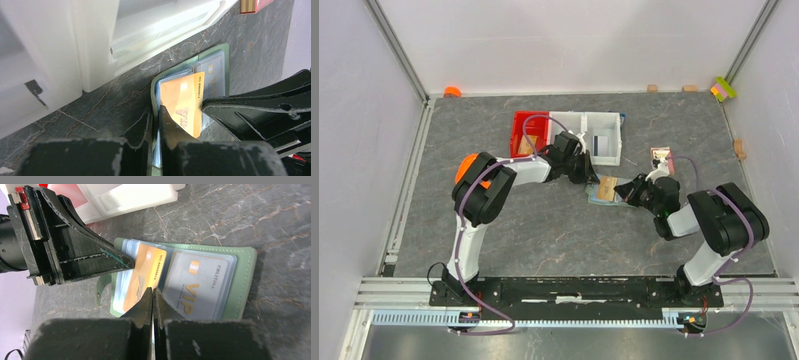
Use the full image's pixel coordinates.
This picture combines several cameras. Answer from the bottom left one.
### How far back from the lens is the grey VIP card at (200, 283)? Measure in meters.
0.128 meters

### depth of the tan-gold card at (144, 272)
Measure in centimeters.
17.4 centimeters

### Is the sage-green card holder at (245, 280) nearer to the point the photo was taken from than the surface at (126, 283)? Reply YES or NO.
YES

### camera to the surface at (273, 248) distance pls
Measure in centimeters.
10.6 centimeters

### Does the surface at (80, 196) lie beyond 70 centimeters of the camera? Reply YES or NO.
NO

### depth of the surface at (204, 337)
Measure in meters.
0.032 meters

